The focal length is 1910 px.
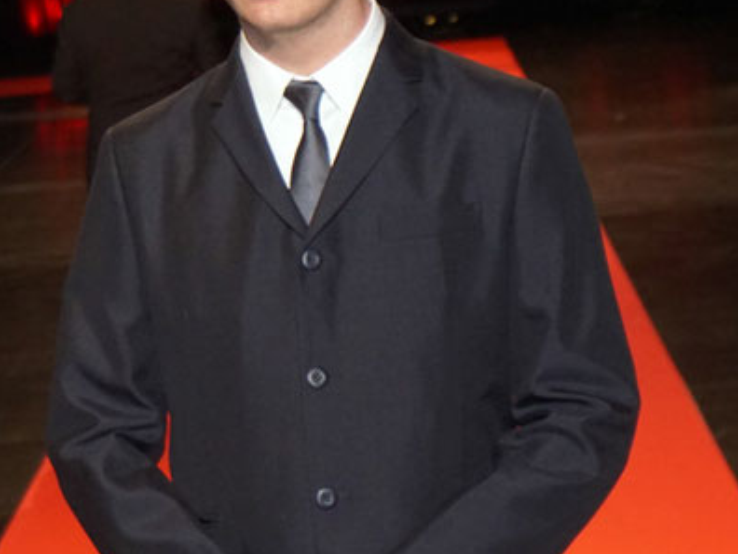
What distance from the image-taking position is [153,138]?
177 cm

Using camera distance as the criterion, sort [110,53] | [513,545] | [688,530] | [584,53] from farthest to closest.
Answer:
[584,53]
[110,53]
[688,530]
[513,545]

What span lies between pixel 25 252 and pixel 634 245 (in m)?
2.51

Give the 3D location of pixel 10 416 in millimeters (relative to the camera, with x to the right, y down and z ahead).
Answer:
(-1033, 403, 5471)

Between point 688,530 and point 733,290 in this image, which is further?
point 733,290

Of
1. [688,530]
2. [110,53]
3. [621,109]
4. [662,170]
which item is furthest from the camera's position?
[621,109]

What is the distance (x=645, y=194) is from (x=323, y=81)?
21.6 ft

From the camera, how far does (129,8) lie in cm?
562

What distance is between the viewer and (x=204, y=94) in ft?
5.79

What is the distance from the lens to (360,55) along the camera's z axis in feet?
5.67

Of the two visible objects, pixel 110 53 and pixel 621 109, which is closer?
pixel 110 53

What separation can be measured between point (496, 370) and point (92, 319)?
372 mm

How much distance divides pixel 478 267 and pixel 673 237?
5.71m

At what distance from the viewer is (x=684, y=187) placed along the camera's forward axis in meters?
8.31

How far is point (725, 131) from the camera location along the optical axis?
9.77 m

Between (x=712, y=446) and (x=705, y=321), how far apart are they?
1.30 m

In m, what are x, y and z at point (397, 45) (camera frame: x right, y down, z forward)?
(0.03, -0.21, 1.73)

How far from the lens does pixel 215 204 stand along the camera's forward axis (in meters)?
1.70

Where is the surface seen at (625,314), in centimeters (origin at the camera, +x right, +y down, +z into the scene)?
(79, 11, 600)

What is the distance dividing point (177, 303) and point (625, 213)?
245 inches

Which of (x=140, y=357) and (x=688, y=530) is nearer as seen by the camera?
(x=140, y=357)

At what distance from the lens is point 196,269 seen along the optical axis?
1701 mm

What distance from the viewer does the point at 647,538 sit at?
13.3 feet
